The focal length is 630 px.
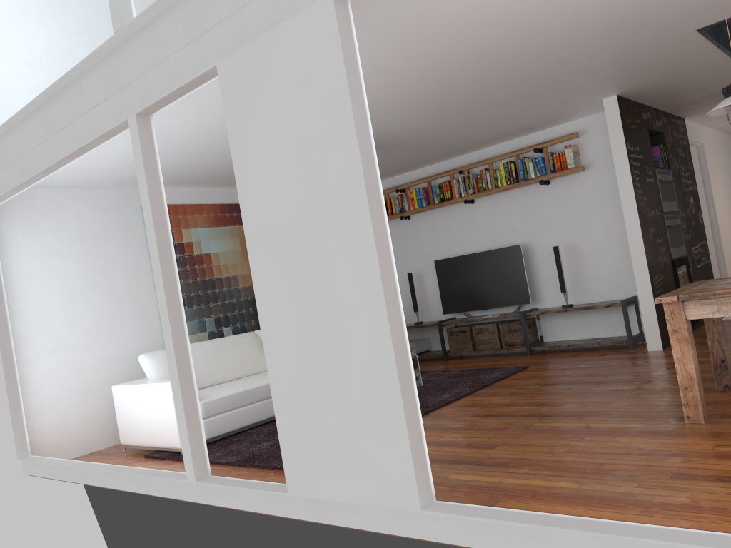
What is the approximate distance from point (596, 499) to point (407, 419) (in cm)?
95

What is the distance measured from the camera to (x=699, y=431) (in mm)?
3429

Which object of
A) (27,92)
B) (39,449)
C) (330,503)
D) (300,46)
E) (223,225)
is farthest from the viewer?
(223,225)

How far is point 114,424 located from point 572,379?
4253 mm

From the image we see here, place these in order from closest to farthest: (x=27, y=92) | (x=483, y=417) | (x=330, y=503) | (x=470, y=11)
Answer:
(x=330, y=503), (x=470, y=11), (x=483, y=417), (x=27, y=92)

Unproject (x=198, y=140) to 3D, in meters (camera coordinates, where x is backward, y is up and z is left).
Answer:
(-5.24, 1.10, 1.38)

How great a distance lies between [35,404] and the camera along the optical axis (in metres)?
5.55

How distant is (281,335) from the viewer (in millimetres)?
2936

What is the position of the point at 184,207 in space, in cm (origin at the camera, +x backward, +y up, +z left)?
(-697, 73, 199)

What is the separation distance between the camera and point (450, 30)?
149 inches

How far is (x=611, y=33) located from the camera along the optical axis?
4327 millimetres

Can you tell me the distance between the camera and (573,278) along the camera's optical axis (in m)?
7.15

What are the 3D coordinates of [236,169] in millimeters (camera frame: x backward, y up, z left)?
(-3034, 501, 618)

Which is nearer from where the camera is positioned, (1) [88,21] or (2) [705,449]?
(2) [705,449]

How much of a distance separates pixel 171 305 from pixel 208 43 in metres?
1.43

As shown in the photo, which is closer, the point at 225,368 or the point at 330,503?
the point at 330,503

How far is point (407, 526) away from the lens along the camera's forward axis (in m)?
2.68

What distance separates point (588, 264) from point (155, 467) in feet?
16.1

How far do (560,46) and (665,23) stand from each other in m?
0.71

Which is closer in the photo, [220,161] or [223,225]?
[220,161]

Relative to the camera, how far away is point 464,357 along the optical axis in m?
8.02

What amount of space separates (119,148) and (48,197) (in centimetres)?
133

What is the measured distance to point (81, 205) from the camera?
6.11 meters
